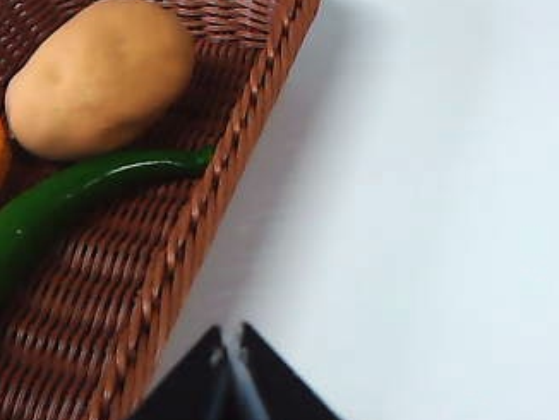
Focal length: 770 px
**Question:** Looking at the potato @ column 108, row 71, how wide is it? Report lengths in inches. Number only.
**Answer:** 2.2

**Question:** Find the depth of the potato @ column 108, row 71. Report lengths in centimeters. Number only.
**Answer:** 32.7

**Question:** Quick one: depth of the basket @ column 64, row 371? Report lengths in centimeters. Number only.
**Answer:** 30.5

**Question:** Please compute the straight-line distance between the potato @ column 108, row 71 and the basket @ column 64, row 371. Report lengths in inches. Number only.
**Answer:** 4.9

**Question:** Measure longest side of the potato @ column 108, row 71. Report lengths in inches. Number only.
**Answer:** 3.5

